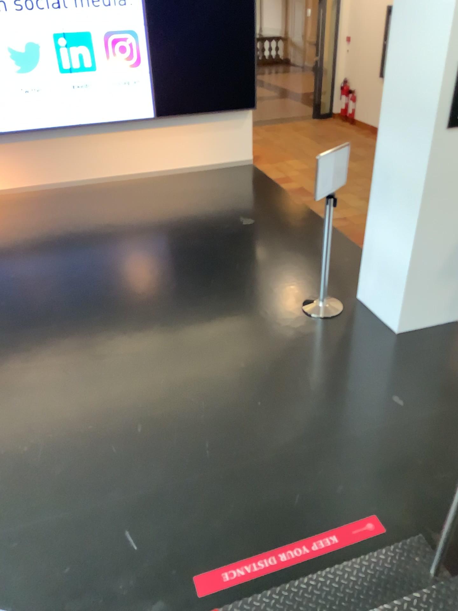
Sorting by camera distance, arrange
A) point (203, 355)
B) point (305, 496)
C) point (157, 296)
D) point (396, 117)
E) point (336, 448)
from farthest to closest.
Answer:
point (157, 296) → point (203, 355) → point (396, 117) → point (336, 448) → point (305, 496)

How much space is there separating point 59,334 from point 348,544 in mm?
2768

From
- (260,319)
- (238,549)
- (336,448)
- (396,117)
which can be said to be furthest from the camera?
(260,319)

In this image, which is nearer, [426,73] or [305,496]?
[305,496]

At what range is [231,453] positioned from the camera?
302 centimetres

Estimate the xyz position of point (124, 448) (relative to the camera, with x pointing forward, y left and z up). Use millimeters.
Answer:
(3078, 638, -919)

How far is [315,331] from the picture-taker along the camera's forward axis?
4.10 m

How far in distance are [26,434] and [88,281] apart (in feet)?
6.68

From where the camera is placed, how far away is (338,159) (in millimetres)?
4004

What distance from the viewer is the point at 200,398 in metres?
3.45

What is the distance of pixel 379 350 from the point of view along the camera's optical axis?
12.6 feet

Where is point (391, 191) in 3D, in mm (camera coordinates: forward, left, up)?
(3748, -1219, 806)

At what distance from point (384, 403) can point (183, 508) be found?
1.50 m

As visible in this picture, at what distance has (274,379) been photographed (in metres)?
3.60

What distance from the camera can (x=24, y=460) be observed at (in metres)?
3.01

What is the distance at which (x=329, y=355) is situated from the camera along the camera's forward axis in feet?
12.5

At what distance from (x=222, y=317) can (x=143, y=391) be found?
108cm

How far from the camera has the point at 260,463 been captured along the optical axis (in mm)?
2955

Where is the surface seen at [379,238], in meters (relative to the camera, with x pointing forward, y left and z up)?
(4.02, -1.21, 0.48)

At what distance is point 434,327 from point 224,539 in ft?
8.19

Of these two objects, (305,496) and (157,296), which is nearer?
(305,496)

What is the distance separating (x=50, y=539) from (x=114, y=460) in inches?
21.9
